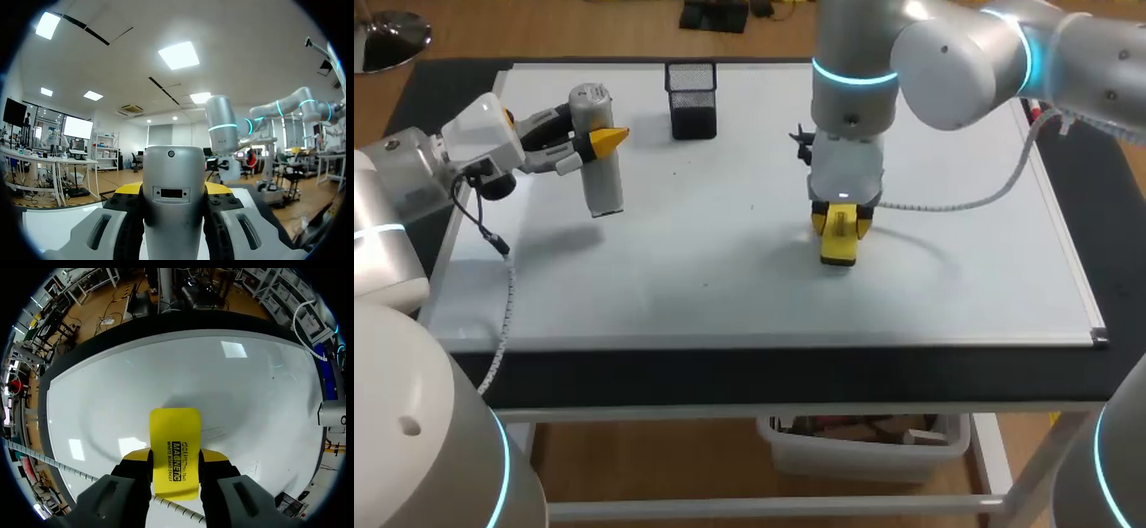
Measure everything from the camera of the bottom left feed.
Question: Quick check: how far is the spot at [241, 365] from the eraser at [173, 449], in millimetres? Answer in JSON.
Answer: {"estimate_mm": 151}

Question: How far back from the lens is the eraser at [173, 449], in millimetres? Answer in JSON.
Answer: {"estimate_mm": 95}

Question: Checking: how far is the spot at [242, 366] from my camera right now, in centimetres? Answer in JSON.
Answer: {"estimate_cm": 14.9}

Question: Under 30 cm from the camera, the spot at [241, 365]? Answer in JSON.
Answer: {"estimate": true}

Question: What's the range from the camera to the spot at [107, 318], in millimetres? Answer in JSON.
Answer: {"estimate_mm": 1046}

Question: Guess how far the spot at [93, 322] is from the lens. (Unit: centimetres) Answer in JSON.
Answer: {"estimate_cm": 107.3}

